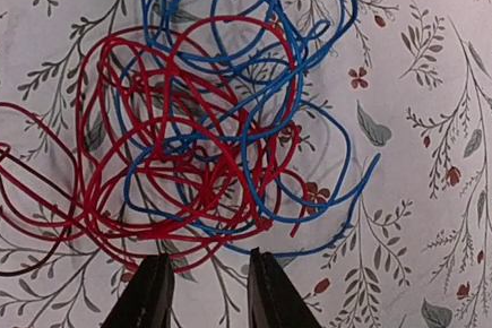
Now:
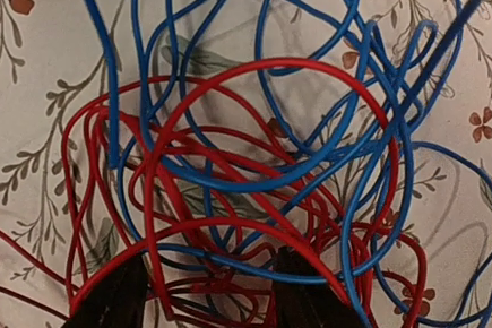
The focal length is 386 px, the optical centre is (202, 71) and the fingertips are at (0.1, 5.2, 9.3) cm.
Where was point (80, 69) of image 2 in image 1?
[98, 11]
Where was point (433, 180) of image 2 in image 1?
[323, 107]
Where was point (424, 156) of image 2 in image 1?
[317, 91]
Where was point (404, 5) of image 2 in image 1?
out of view
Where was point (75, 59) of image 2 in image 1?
[95, 5]
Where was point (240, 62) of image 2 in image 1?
[201, 18]
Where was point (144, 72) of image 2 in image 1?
[145, 15]
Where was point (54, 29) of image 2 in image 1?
out of view
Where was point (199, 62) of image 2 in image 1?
[176, 16]
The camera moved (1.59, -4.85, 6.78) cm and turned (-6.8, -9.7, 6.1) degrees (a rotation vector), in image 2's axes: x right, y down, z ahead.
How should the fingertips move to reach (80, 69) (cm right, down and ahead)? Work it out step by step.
Same point in image 1: (98, 11)
Lens distortion: small
With the camera's turn undone = (98, 11) rotated by (6.8, 9.7, -6.1) degrees = (156, -26)
Shift in y = -26 - 69 = -95 px
Pixels from centre = -26 - 71 = -97 px
Depth = (focal length * move down - pixels from centre * move ahead) / shift = (386 * (-4.85) - (-97) * 6.78) / (-95) = (-1872.1 - (-657.66)) / (-95) = -1214.44 / (-95) = 12.8 cm
Right of the camera = (x - centre x) * depth / focal length = (80 - 202) * 12.8 / 386 = -4.0 cm
Down from the camera = (y - centre y) * depth / focal length = (69 - 71) * 12.8 / 386 = -0.1 cm
Offset = (right, down, depth) - fingertips = (-4.0, -0.1, 12.8) - (0.1, 5.2, 9.3) = (-4.1, -5.3, 3.5) cm
If I closed now, would that point be between the fingertips? no
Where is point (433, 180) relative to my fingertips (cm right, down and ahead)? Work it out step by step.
Same point in image 1: (323, 107)
Lens distortion: too large to triangulate
Depth by eye: about 11.1 cm
Right of the camera: about 7.8 cm
Down from the camera: about 3.7 cm
Offset = (right, down, depth) - fingertips = (7.8, 3.7, 11.1) - (0.1, 5.2, 9.3) = (7.7, -1.5, 1.8) cm
If I closed now, would that point be between the fingertips? no
